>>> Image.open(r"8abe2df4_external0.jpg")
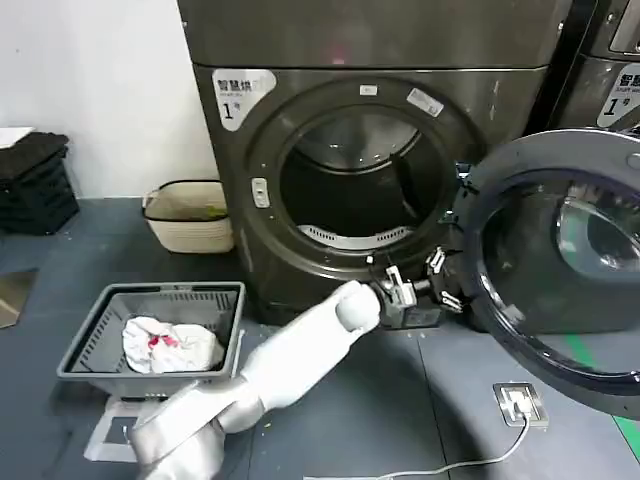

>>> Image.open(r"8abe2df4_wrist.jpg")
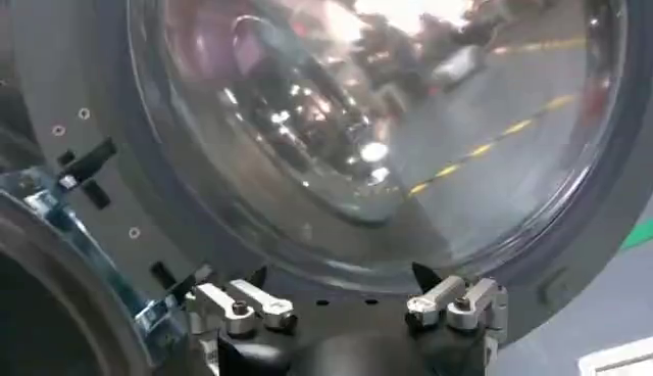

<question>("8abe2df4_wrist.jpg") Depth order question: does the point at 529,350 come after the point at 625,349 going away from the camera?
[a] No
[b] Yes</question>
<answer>[b] Yes</answer>
